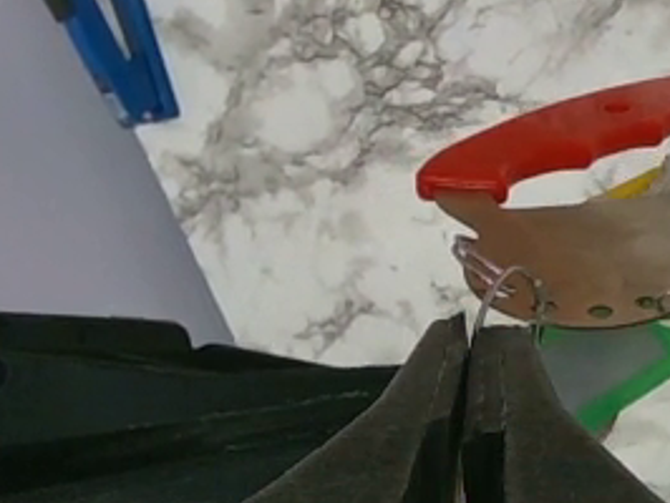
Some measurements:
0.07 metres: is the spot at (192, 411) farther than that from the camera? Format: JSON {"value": true}
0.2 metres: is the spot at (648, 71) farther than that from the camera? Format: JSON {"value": true}
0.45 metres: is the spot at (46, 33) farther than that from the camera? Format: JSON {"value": true}
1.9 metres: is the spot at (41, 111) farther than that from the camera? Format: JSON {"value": false}
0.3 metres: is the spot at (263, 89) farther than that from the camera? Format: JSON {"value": true}
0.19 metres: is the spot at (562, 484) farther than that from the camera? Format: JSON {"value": false}
